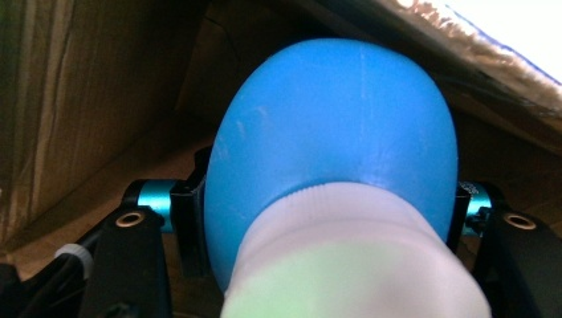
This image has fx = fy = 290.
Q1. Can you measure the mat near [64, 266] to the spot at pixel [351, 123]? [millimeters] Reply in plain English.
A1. I don't see any mat in this image.

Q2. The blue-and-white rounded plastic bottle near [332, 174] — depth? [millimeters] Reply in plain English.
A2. Along the camera's viewing axis, the blue-and-white rounded plastic bottle near [332, 174] is 75 millimeters out.

